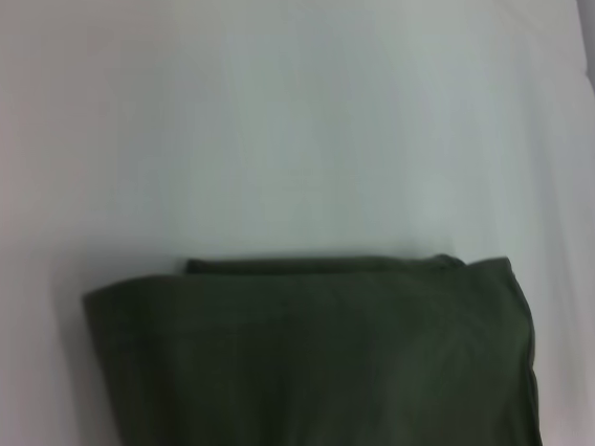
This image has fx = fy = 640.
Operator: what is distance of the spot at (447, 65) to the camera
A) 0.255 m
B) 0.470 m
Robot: B
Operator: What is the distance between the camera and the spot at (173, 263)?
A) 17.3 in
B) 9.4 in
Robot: B
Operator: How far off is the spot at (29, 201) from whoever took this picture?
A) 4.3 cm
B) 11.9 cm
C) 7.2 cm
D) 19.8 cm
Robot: D
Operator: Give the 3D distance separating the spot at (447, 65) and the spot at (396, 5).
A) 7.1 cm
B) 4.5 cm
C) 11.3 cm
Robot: A
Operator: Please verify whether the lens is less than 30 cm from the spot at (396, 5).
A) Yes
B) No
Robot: B
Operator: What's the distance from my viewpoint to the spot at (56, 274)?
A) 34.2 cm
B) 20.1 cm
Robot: B
